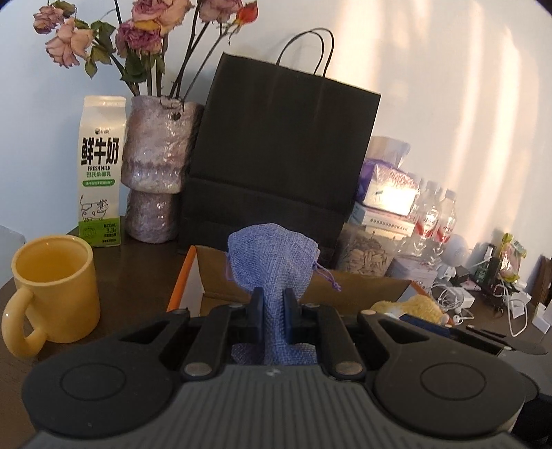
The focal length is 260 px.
Using depth, how far is the spot at pixel (x=275, y=161) from the spot at pixel (x=296, y=131), in mm? Just the number.

55

Please verify whether the lens is less than 700 millimeters from the spot at pixel (x=114, y=202). Write 1 for yes and 0 for no.

1

How far off is the spot at pixel (x=312, y=58) from whoever took this picture, in mm? Just the number.

406

Compute the depth of the spot at pixel (x=296, y=131) in camera coordinates. Give it in mm. Just the number.

359

distance from camera to the spot at pixel (x=275, y=161), in mm? Just the number.

373

